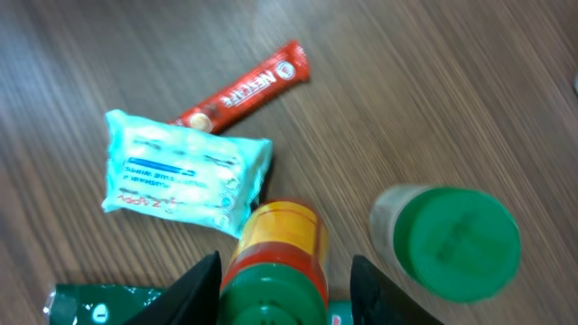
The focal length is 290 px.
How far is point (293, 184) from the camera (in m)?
0.25
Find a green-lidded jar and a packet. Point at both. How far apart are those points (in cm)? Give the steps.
Green-lidded jar: at (444, 231), depth ~ 16.8 cm
Packet: at (185, 174), depth ~ 21.9 cm
Gap across the image ~ 17.0 cm
Depth gap = 21.9 - 16.8 = 5.1 cm
Distance = sqrt(gap across the image**2 + depth gap**2) = sqrt(17.0**2 + 5.1**2) = 17.7 cm
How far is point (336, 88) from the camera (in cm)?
25.8
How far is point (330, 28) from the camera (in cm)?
26.1
